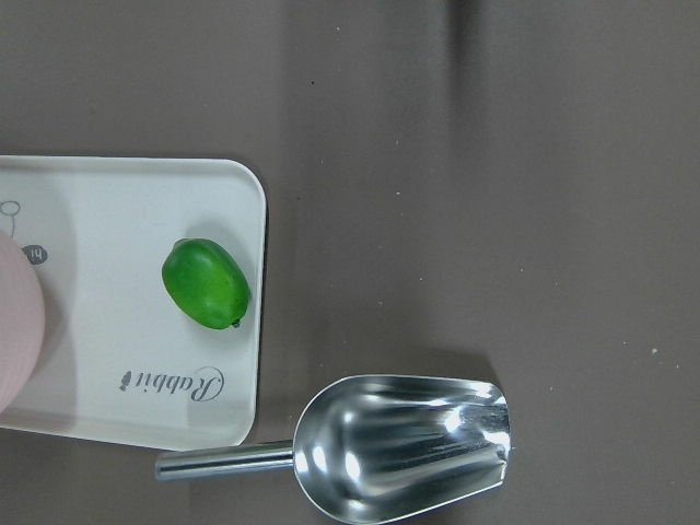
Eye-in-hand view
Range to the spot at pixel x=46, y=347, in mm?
around 414 millimetres
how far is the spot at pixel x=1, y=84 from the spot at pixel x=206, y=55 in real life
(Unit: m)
around 0.185 metres
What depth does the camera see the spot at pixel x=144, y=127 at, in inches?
around 15.8 inches
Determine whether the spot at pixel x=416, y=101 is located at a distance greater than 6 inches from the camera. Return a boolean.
true
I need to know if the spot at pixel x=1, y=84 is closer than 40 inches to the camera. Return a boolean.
true
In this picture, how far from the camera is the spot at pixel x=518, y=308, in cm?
around 35.2 centimetres
